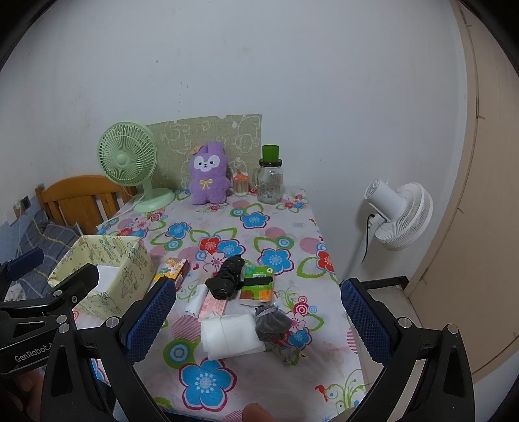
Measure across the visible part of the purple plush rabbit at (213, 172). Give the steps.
Physical size: about 13.0 cm
Edge pixels: (189, 174), (226, 172)
Size in the image = sqrt((226 - 189)^2 + (174 - 172)^2) = 37 px
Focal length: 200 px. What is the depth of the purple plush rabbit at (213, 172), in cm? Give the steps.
Distance = focal length * physical size / size in the image = 200 * 13.0 / 37 = 70.3 cm
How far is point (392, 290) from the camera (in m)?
1.161
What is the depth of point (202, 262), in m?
0.438
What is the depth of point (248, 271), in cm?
37.2
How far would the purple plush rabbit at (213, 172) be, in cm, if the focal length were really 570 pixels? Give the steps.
Distance = focal length * physical size / size in the image = 570 * 13.0 / 37 = 200.3 cm
